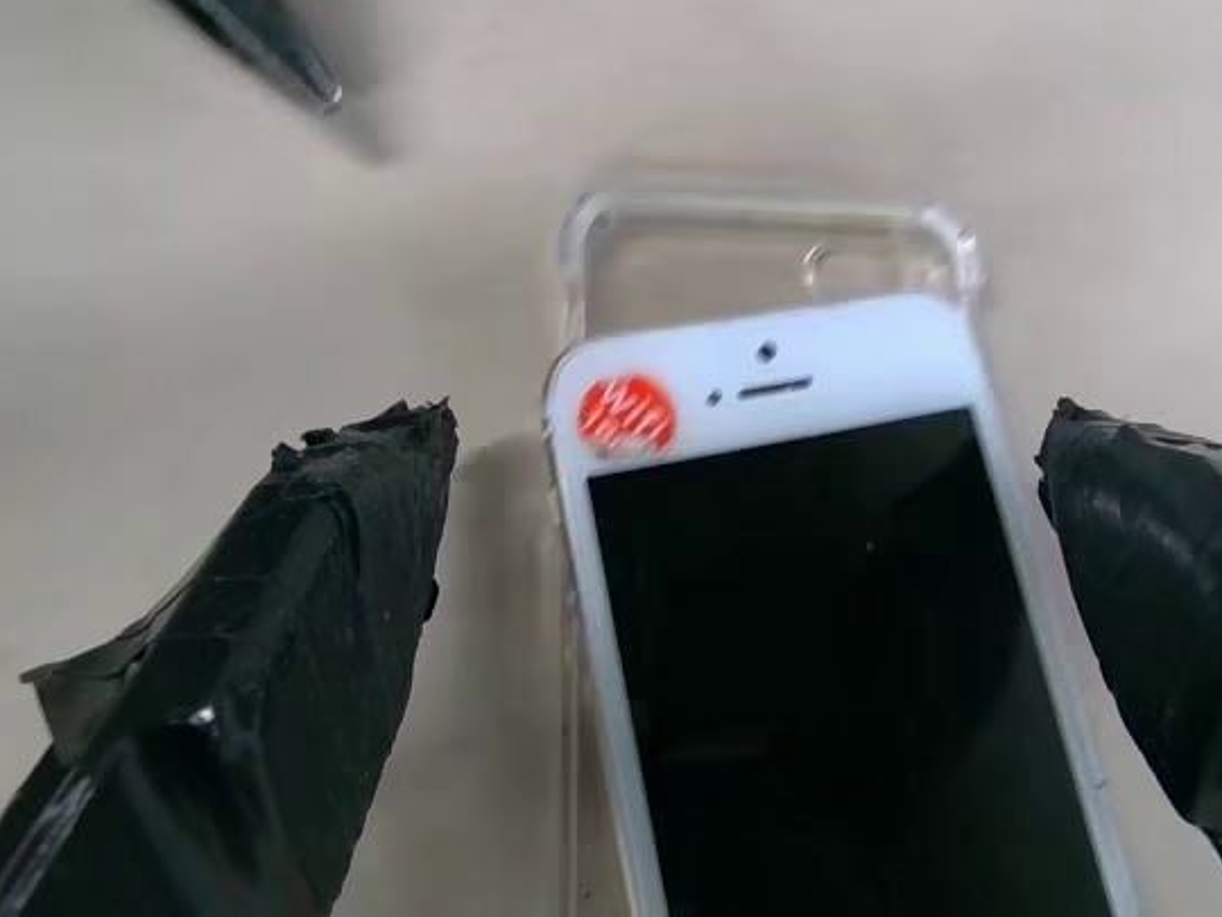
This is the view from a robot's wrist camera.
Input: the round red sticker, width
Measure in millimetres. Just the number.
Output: 11
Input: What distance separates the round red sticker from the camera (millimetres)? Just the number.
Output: 105
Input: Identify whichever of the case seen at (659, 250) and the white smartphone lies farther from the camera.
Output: case
